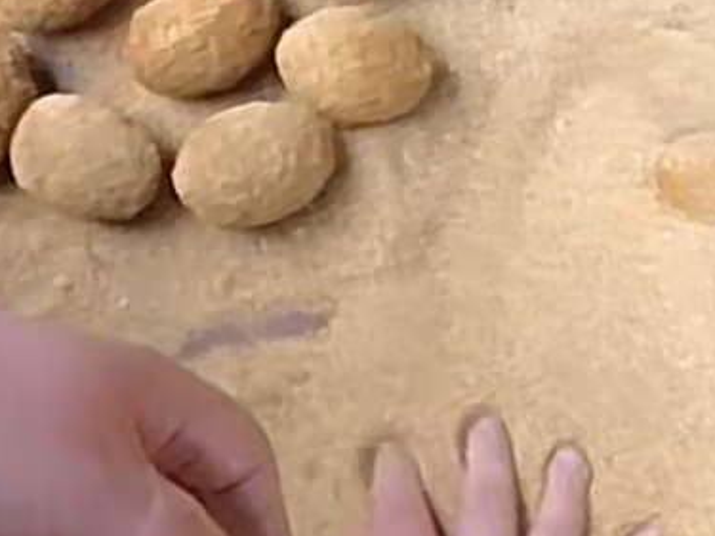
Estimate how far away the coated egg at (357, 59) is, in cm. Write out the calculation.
Endpoints: (274, 64), (439, 64)
True span: about 6.9 cm
Apparent span = 439 - 274 = 165 px
Focal length: about 1400 px
Distance from the camera = focal length * true span / apparent span = 1400 * 6.9 / 165 = 58.5 cm
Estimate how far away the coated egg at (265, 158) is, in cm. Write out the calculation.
Endpoints: (173, 163), (339, 163)
True span: about 6.8 cm
Apparent span = 339 - 173 = 166 px
Distance from the camera = focal length * true span / apparent span = 1400 * 6.8 / 166 = 57.3 cm
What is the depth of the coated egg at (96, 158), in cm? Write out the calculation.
Endpoints: (9, 158), (162, 158)
True span: about 6.3 cm
Apparent span = 162 - 9 = 153 px
Distance from the camera = focal length * true span / apparent span = 1400 * 6.3 / 153 = 57.6 cm
